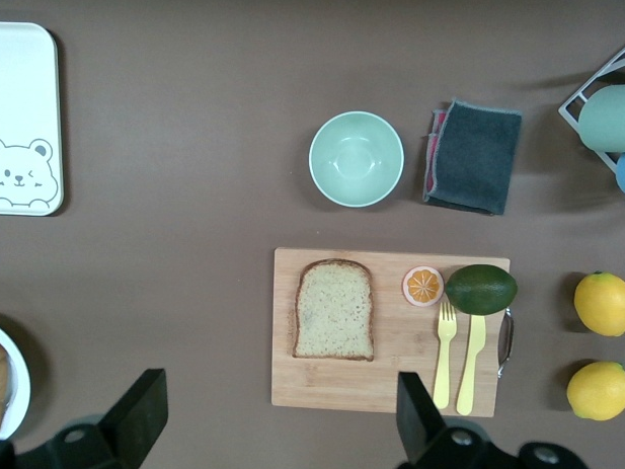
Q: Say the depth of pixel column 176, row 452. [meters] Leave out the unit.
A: 0.611
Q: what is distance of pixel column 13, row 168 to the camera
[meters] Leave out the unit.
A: 0.572
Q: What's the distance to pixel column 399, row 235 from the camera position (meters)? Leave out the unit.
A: 0.559
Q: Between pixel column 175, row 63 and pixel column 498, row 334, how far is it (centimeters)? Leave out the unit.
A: 60.1
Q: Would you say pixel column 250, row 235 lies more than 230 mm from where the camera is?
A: Yes.
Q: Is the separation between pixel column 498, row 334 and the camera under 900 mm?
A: Yes.
